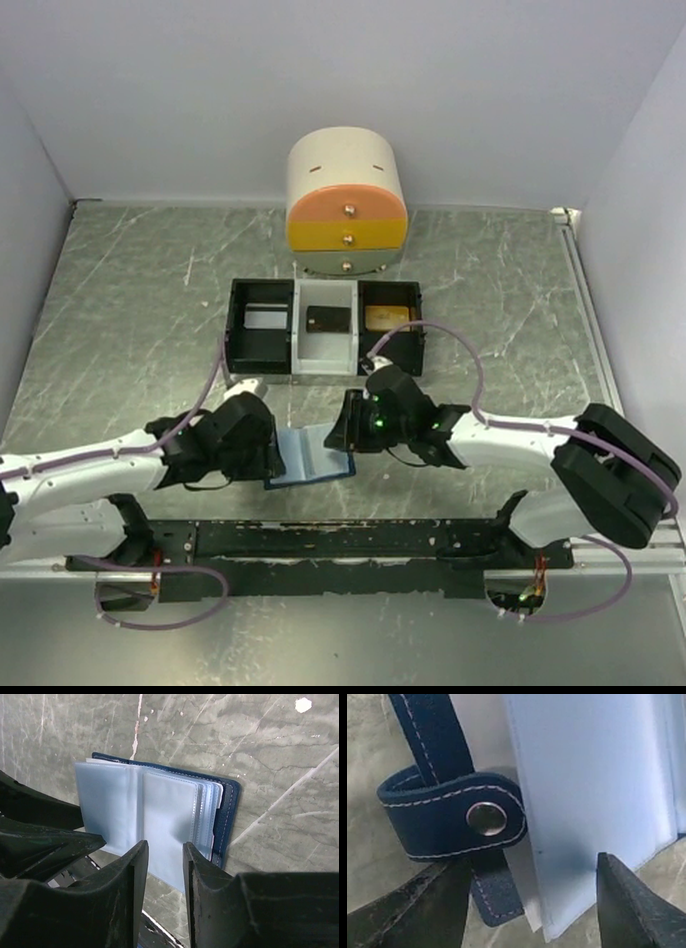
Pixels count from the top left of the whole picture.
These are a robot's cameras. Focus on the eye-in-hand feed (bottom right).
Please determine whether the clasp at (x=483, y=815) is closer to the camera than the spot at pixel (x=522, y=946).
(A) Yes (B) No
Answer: A
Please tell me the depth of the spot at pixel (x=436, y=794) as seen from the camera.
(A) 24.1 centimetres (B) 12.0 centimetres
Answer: B
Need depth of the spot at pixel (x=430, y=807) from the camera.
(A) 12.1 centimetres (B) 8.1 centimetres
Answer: A
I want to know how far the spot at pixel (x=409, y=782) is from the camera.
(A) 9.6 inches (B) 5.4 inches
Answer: B
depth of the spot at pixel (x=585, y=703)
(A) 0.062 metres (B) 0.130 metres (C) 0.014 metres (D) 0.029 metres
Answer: B
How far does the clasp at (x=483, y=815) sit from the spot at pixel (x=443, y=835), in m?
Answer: 0.011 metres
